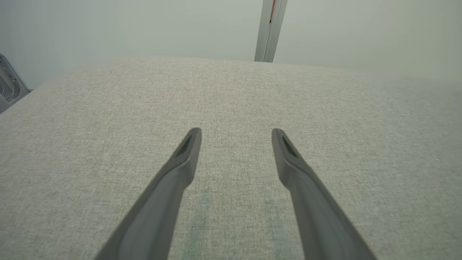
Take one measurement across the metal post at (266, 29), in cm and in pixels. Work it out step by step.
True size ≈ 7.2 cm
Opposite edges: (259, 28), (279, 32)
Apparent size = √((279 − 259)² + (32 − 28)²) = 20 px
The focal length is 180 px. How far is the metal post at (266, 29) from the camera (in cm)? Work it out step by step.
Distance from the camera = focal length × true size / apparent size = 180 × 7.2 / 20 = 64.8 cm
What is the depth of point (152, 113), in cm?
20.0
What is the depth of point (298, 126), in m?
0.198
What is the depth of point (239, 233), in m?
0.119
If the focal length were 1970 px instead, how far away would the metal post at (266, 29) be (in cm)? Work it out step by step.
Distance from the camera = focal length × true size / apparent size = 1970 × 7.2 / 20 = 709.2 cm
